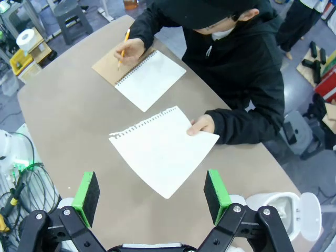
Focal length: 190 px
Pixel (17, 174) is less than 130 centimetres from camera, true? Yep.
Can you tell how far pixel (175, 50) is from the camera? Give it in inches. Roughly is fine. 69 inches.
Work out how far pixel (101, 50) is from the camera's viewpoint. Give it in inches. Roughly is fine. 26 inches.
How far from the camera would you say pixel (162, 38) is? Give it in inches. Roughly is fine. 71 inches.
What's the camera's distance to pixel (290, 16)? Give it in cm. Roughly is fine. 120 centimetres.
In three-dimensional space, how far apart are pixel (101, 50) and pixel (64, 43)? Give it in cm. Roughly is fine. 163 centimetres.
